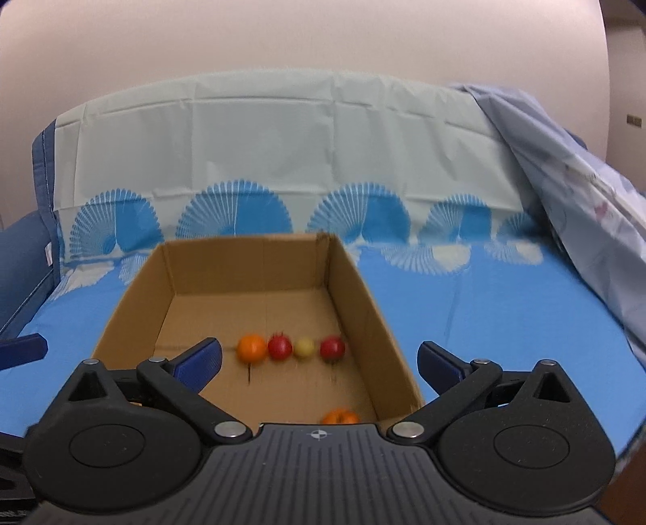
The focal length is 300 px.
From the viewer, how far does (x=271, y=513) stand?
0.116 ft

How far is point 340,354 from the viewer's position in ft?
1.193

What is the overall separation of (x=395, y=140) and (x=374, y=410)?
24.37 inches

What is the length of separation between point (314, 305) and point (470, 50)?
1000 millimetres

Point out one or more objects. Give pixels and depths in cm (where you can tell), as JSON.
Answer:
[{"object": "crumpled light sheet", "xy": [586, 210]}, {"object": "shallow cardboard box", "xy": [355, 283], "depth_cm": 36.3}, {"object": "pale cloth-draped backrest", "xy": [283, 133], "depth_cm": 62.6}, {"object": "dark blue cushion", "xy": [20, 259]}]

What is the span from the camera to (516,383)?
0.076 m

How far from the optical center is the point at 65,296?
1.602ft

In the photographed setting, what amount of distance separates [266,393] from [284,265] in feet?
0.716

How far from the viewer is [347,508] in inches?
1.45

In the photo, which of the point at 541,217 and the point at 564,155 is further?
the point at 541,217

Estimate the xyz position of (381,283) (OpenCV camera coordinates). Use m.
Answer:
(0.122, 0.024, 0.589)

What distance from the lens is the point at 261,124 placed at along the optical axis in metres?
0.610

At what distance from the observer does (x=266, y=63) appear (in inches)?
26.47

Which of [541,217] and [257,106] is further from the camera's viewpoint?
[541,217]

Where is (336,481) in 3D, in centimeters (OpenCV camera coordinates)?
(0.3, 3.6, 4.3)

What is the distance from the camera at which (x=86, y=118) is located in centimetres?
50.1

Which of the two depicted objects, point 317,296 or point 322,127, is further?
point 322,127

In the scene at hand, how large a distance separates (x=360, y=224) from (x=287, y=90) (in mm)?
367
